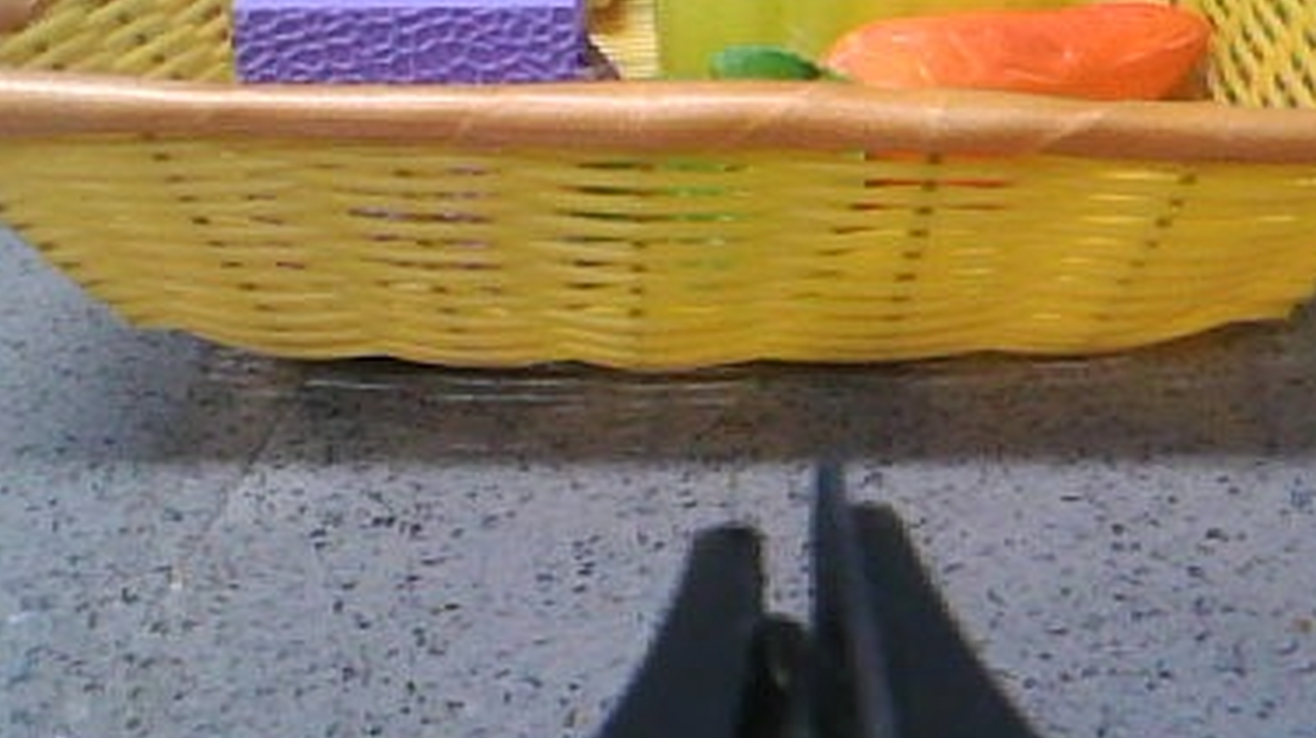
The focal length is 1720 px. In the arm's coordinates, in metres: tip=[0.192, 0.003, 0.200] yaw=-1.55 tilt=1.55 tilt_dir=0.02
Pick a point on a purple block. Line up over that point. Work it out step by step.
Purple block: pixel (411, 1)
Going straight down, the gripper lands: below the picture
Offset right in the picture ≈ -0.069 m
Offset up in the picture ≈ 0.199 m
Picture right, in the arm's axes = (cos(yaw), sin(yaw)) = (cos(-1.55), sin(-1.55)) = (0.021, -1.000)
Picture up, in the arm's axes = (-sin(yaw), cos(yaw)) = (1.000, 0.021)
Move = offset right × picture right + offset up × picture up = -0.069 × (0.021, -1.000) + 0.199 × (1.000, 0.021) = (0.198, 0.073) m
Goal = tip + move = (0.192, 0.003) + (0.198, 0.073) = (0.390, 0.076) m
Length of the move = √(0.198² + 0.073²) = 0.211 m
Lined up before the move (within 0.02 m)? 0.211 ≥ 0.02, so no
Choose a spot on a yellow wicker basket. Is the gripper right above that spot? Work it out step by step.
Yellow wicker basket: pixel (712, 222)
Going straight down, the gripper lands: below the picture
Offset right in the picture ≈ -0.016 m
Offset up in the picture ≈ 0.160 m
Picture right, in the arm's axes = (cos(yaw), sin(yaw)) = (cos(-1.55), sin(-1.55)) = (0.021, -1.000)
Picture up, in the arm's axes = (-sin(yaw), cos(yaw)) = (1.000, 0.021)
Move = offset right × picture right + offset up × picture up = -0.016 × (0.021, -1.000) + 0.160 × (1.000, 0.021) = (0.160, 0.019) m
Goal = tip + move = (0.192, 0.003) + (0.160, 0.019) = (0.352, 0.022) m
Length of the move = √(0.160² + 0.019²) = 0.161 m
Lined up (within 0.02 m)? 0.161 ≥ 0.02, so no
